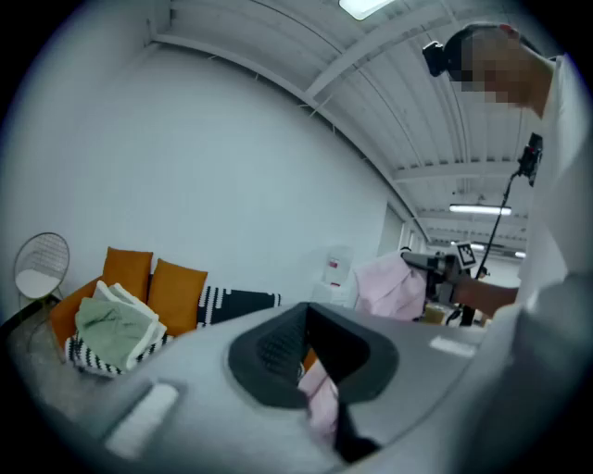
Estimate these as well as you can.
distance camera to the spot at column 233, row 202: 4 ft.
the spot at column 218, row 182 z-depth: 4 ft.
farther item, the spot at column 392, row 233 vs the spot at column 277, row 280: The spot at column 392, row 233.
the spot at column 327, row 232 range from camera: 6 ft.
